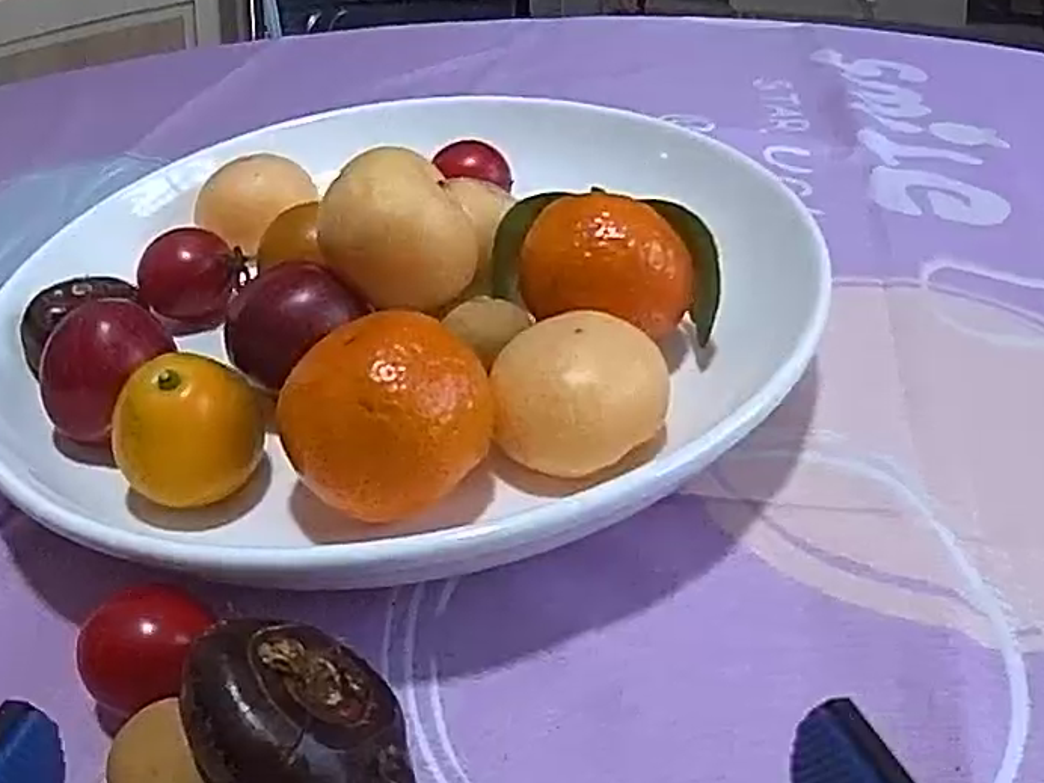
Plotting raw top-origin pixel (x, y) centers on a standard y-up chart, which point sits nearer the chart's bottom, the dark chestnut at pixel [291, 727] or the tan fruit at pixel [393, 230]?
the tan fruit

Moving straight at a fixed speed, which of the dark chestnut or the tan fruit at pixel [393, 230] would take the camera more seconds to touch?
the tan fruit

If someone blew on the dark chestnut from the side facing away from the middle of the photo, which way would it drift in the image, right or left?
right

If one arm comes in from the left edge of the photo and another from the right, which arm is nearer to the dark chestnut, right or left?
left

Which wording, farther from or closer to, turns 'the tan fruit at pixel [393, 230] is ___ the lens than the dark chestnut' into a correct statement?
farther from

